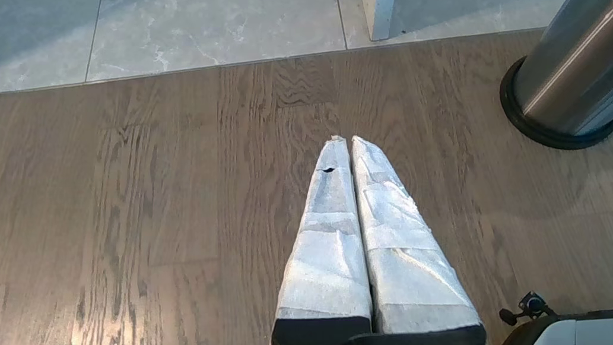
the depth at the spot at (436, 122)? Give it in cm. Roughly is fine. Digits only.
79
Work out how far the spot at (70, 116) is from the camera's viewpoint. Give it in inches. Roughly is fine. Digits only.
34
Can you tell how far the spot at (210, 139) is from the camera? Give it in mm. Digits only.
808
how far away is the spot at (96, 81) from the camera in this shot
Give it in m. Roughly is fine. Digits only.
0.89
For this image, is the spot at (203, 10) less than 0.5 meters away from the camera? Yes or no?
No.
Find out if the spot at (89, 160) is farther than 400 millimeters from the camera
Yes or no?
Yes.
